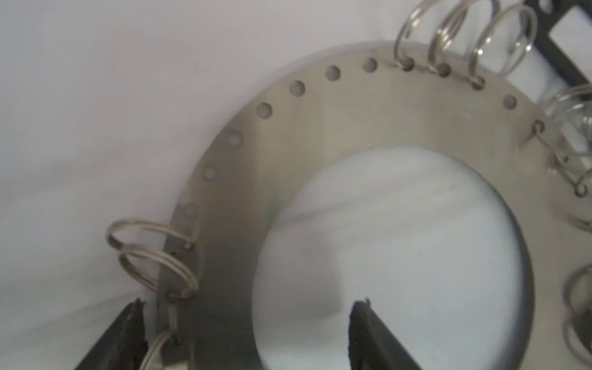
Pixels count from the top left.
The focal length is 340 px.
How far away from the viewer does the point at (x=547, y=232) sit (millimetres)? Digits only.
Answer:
122
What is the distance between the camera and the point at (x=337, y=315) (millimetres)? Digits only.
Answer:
111
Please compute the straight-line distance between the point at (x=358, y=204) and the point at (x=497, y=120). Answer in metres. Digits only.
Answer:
0.051
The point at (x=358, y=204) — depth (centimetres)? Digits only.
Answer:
10.8
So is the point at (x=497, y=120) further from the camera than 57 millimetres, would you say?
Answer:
Yes
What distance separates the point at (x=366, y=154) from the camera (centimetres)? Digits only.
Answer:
10.6
